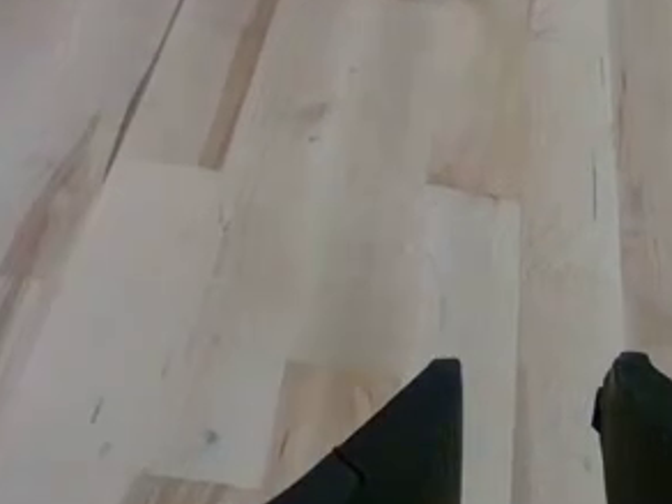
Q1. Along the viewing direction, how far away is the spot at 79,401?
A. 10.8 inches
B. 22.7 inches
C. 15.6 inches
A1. A

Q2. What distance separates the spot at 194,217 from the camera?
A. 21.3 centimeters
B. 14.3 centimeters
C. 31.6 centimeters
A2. C

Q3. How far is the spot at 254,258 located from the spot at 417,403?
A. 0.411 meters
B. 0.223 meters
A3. B

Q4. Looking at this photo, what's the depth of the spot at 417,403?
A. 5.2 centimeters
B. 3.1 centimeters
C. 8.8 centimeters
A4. C

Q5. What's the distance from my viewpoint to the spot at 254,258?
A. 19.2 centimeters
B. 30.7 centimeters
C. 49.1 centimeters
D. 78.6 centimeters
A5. B

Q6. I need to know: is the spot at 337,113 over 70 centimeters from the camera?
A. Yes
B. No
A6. B

